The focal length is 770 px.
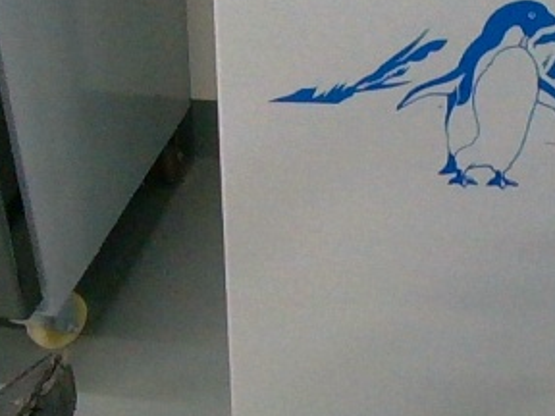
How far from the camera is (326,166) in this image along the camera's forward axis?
526mm

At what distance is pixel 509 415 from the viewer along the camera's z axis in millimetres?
619

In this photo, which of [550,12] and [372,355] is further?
[372,355]

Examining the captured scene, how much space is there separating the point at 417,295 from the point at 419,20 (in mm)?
207

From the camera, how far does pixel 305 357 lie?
620 millimetres

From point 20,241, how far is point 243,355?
0.229 metres

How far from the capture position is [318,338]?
0.606 m

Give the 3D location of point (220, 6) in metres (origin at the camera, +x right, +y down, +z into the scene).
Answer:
(-0.035, -0.124, 0.479)

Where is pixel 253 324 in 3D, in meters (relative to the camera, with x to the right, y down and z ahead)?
(-0.019, 0.093, 0.611)

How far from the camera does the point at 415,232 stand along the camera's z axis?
1.774ft

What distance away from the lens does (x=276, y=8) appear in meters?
0.473

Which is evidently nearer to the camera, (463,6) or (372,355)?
(463,6)

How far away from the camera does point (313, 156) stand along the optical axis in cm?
52.3

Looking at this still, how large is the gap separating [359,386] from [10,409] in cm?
56.5

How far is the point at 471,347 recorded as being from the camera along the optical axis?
58.6 cm

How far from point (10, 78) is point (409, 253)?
1.169 feet
